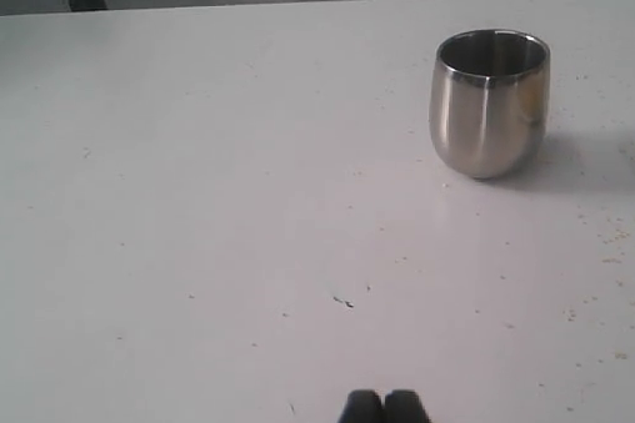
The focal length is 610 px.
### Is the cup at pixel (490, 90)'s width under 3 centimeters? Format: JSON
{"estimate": false}

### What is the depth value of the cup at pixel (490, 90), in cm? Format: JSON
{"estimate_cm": 35.0}

